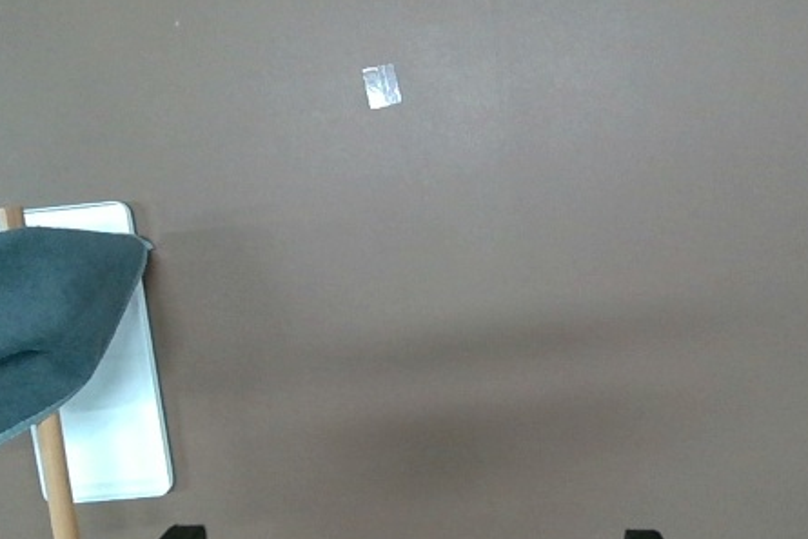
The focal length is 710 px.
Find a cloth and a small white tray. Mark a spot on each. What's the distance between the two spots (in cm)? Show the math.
Cloth: at (8, 318), depth ≈ 43.1 cm
Small white tray: at (113, 423), depth ≈ 57.2 cm
Gap across the image ≈ 9.5 cm
Depth gap = 57.2 − 43.1 = 14.1 cm
Distance = √(gap across the image² + depth gap²) = √(9.5² + 14.1²) = 17.0 cm
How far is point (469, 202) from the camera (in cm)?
54.6
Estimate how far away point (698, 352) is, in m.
0.557
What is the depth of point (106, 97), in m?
0.542
